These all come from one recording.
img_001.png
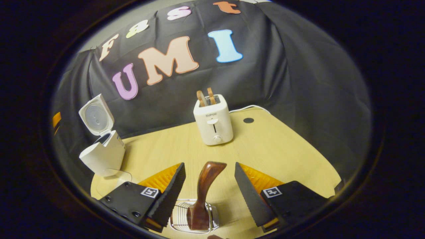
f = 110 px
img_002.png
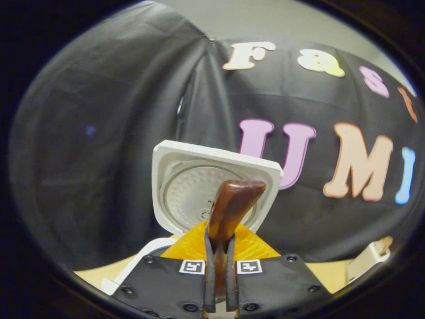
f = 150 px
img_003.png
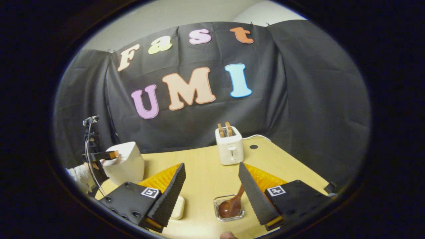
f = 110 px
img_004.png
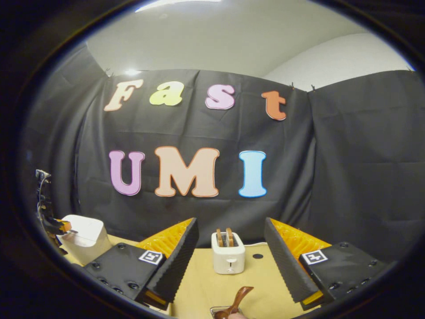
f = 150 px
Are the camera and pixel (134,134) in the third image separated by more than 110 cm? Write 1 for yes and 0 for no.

0

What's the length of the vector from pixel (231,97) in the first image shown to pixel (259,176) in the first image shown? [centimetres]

61.8

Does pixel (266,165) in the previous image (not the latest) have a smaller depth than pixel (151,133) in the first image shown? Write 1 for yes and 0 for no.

1

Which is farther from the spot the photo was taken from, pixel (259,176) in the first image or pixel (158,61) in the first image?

pixel (158,61) in the first image

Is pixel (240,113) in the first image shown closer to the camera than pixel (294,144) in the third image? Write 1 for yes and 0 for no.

1

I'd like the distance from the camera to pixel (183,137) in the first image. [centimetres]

52.4

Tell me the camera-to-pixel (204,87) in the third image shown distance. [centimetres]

75.7

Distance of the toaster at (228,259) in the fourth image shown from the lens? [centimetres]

39.2

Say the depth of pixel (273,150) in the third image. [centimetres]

56.1

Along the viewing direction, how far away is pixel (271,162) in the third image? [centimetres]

46.4

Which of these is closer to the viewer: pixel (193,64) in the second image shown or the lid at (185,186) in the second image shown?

lid at (185,186) in the second image shown

